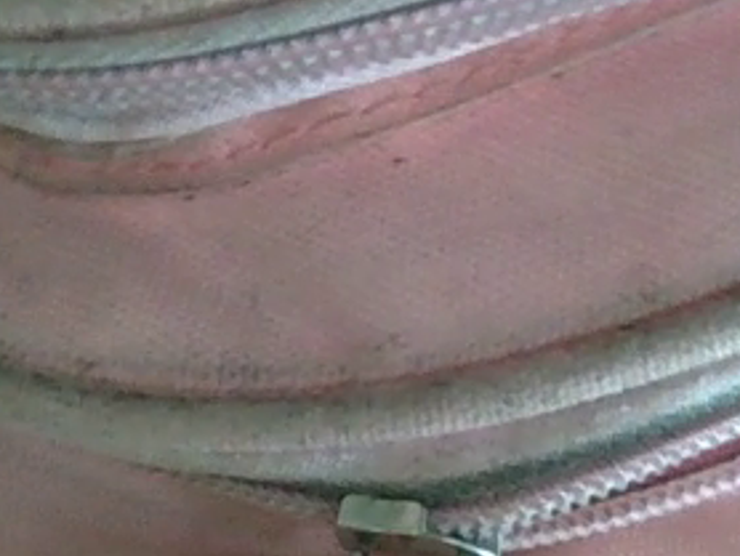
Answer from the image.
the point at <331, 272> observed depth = 0.118 meters
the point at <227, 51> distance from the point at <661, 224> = 0.051 meters
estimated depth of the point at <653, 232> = 0.114 meters
